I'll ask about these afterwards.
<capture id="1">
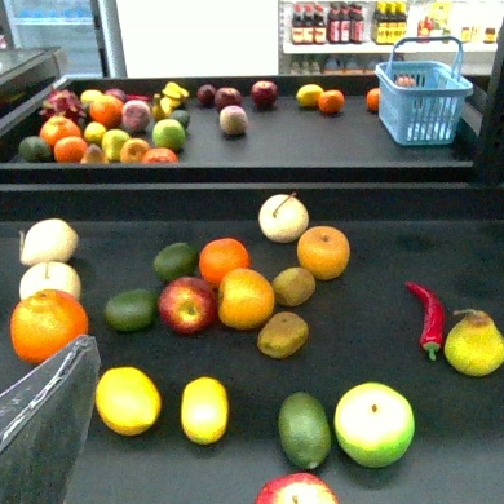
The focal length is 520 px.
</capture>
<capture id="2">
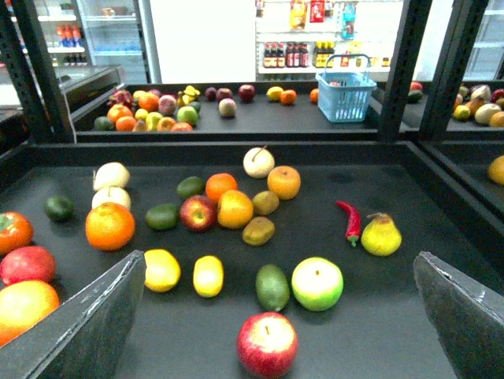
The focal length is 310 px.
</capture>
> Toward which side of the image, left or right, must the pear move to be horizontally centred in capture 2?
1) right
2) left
2)
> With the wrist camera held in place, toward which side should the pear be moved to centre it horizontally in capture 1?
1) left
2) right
1)
